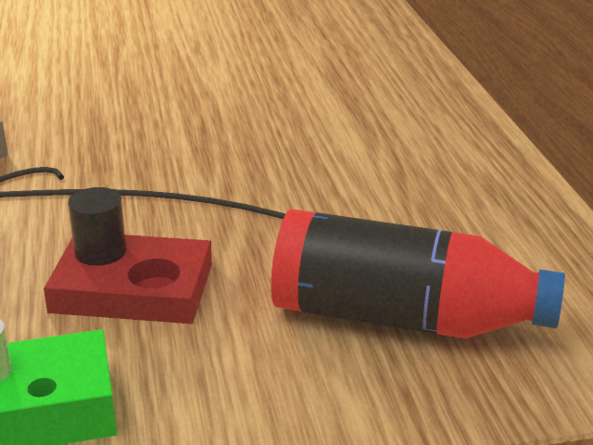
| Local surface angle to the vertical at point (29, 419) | 0 deg |
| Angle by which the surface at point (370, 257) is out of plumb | 50 deg |
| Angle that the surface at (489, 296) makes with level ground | 66 deg |
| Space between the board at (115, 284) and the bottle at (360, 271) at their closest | 0.044m |
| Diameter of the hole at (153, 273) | 0.030m |
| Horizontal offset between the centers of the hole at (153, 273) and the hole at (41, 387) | 0.114m |
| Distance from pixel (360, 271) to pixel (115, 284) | 0.139m |
